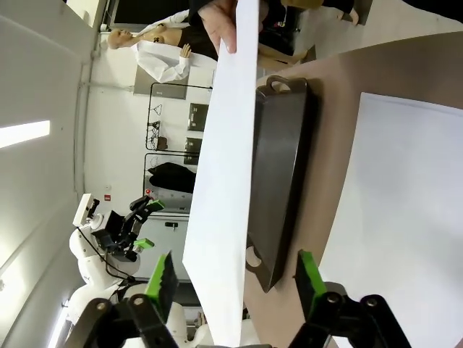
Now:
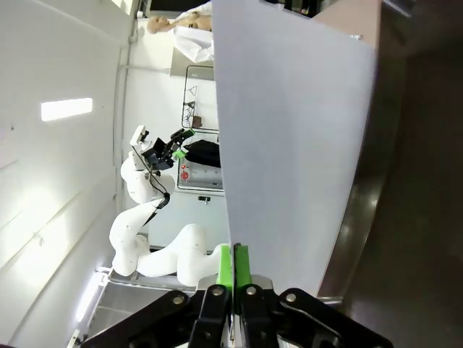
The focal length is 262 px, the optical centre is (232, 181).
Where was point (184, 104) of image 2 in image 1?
[149, 124]
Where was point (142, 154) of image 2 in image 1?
[93, 234]
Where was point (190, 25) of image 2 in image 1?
[156, 39]
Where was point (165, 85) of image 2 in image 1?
[128, 104]
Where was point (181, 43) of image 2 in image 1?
[144, 60]
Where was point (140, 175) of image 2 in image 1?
[93, 257]
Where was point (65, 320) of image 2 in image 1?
out of view
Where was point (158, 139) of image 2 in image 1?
[113, 212]
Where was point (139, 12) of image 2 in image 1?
[102, 25]
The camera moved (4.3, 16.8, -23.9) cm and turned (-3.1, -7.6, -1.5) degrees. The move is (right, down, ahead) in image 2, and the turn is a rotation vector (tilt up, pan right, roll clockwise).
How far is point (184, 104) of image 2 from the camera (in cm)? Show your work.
Match in image 1: (149, 124)
Lens distortion: too large to triangulate
Depth: about 425.6 cm
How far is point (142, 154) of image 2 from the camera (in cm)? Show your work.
Match in image 1: (93, 234)
Lens distortion: too large to triangulate
Depth: about 79.4 cm
